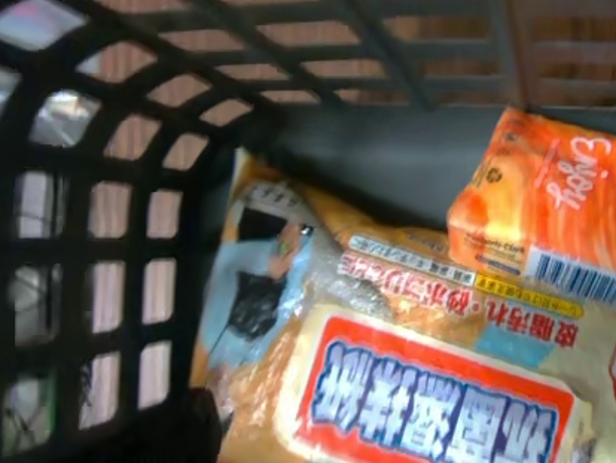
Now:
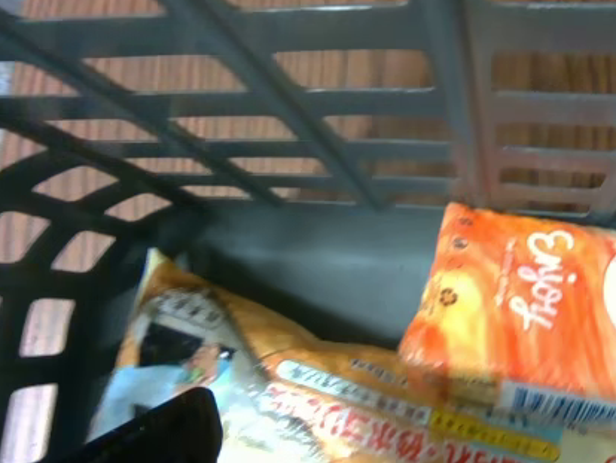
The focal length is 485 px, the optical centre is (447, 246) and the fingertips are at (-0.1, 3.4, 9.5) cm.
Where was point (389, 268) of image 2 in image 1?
[439, 165]
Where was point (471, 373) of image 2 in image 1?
[504, 237]
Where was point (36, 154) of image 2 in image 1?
[149, 64]
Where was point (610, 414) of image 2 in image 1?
out of view
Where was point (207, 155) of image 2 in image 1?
[283, 61]
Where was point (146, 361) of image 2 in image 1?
[244, 237]
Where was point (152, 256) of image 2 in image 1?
[239, 154]
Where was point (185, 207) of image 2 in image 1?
[262, 113]
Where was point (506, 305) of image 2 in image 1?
[543, 188]
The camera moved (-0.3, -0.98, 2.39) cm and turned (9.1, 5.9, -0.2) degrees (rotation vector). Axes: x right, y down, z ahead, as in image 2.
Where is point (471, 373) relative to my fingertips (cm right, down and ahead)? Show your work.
Same point in image 1: (504, 237)
Lens distortion: small
Without the rotation = (504, 237) rotated by (-9.1, -5.9, 0.2) degrees = (454, 314)
Disparity in y = 314 − 373 = -59 px
Pixels from centre = 314 − 246 = 68 px
Depth = (focal length × move down − pixels from centre × move ahead) / disparity = (485 × (-0.98) − 68 × 2.39) / (-59) = (-475.3 − 162.52) / (-59) = -637.82 / (-59) = 10.8 cm
Right of the camera = (x − centre x) × depth / focal length = (471 − 447) × 10.8 / 485 = 0.5 cm
Down from the camera = (y − centre y) × depth / focal length = (373 − 246) × 10.8 / 485 = 2.8 cm
Offset = (right, down, depth) − fingertips = (0.5, 2.8, 10.8) − (-0.1, 3.4, 9.5) = (0.6, -0.6, 1.3) cm
Would the fingertips close on that exact spot? maybe
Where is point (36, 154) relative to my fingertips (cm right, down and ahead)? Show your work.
Same point in image 1: (149, 64)
Lens distortion: small
Without the rotation = (149, 64) rotated by (-9.1, -5.9, 0.2) degrees = (92, 137)
Disparity in x = 92 − 36 = 56 px
Pixels from centre = 92 − 447 = -355 px
Depth = (focal length × move right − pixels from centre × move ahead) / disparity = (485 × (-0.3) − (-355) × 2.39) / 56 = (-145.5 − (-848.45)) / 56 = 702.95 / 56 = 12.6 cm
Right of the camera ≈ -10.9 cm
Down from the camera ≈ -2.4 cm
Offset = (right, down, depth) − fingertips = (-10.9, -2.4, 12.6) − (-0.1, 3.4, 9.5) = (-10.8, -5.8, 3.1) cm
Would the fingertips close on that exact spot? no
